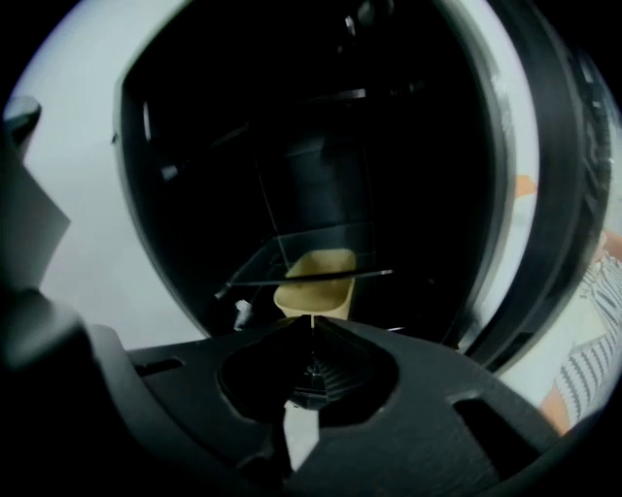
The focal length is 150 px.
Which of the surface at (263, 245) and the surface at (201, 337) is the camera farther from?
The surface at (263, 245) is the more distant one.
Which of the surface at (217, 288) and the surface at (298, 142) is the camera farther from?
The surface at (298, 142) is the more distant one.
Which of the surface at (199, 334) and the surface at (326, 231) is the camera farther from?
The surface at (326, 231) is the more distant one.
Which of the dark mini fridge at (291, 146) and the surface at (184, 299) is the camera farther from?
The dark mini fridge at (291, 146) is the more distant one.
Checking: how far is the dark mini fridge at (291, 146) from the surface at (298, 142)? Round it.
The distance is about 0.02 m.
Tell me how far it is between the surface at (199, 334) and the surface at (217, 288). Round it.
Around 0.08 m.
